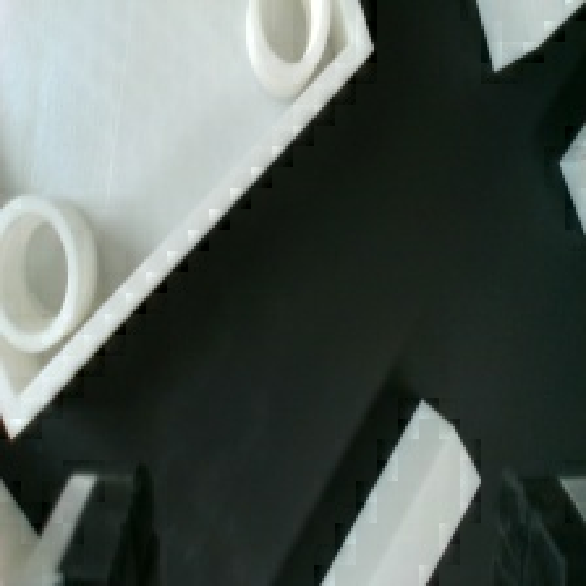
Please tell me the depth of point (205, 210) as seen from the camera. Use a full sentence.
Point (205, 210) sits 0.163 meters from the camera.
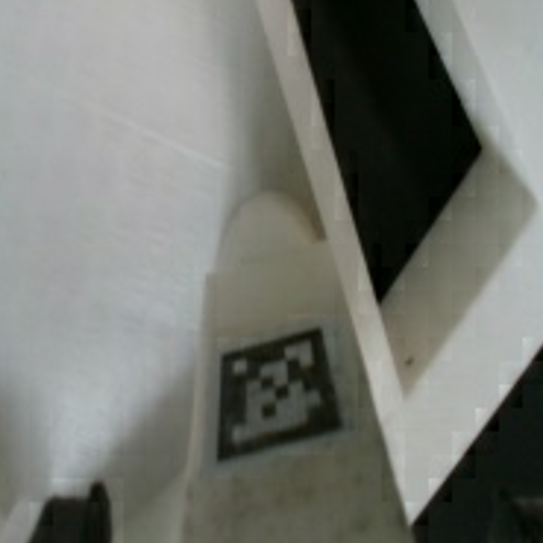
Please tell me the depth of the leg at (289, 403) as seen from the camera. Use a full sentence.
The leg at (289, 403) sits 0.081 meters from the camera.
